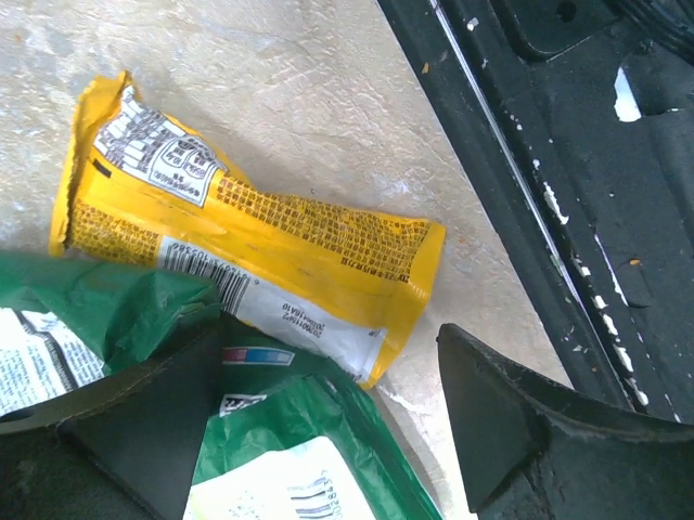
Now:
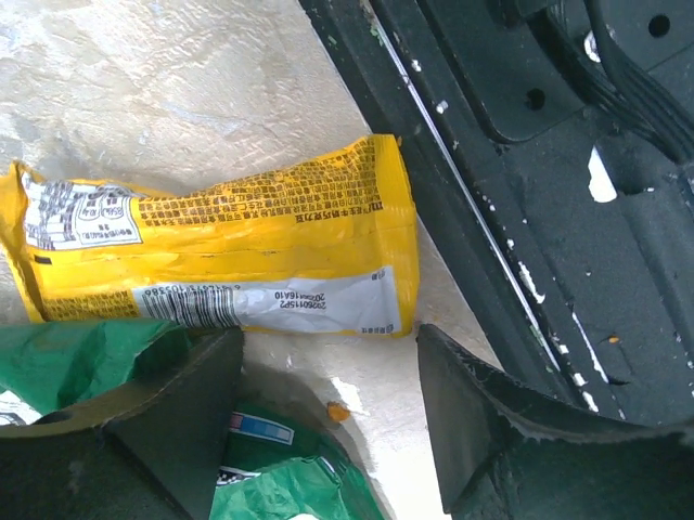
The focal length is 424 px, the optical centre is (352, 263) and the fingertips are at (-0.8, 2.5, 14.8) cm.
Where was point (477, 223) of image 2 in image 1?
[501, 152]
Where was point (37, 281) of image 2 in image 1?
[82, 181]
